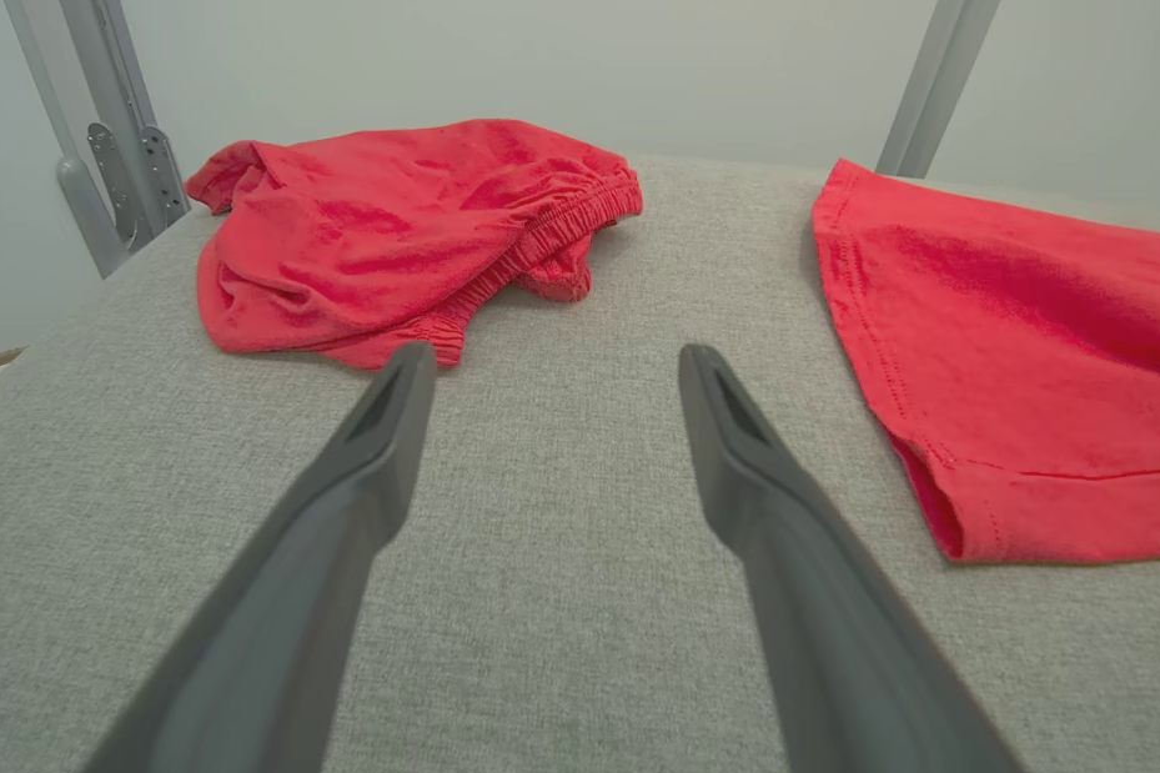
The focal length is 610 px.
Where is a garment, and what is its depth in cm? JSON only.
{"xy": [362, 201], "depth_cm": 30.4}
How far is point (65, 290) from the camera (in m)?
0.71
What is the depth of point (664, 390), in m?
0.25
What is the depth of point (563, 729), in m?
0.17
